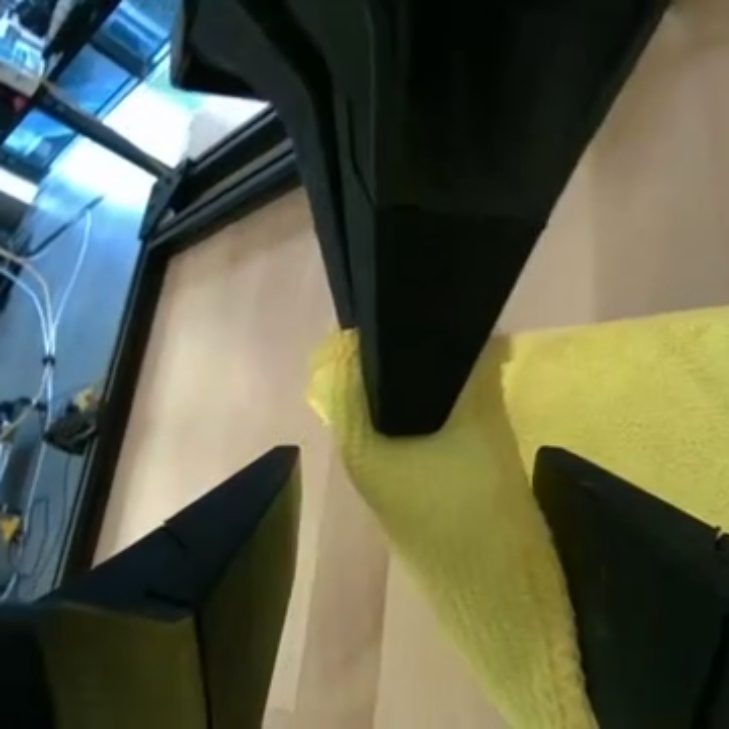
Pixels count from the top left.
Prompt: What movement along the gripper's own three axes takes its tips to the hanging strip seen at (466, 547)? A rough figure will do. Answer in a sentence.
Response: The displacement from the fingertips to the hanging strip seen at (466, 547) in the end-effector frame is 7mm right, 7mm down and 8mm back.

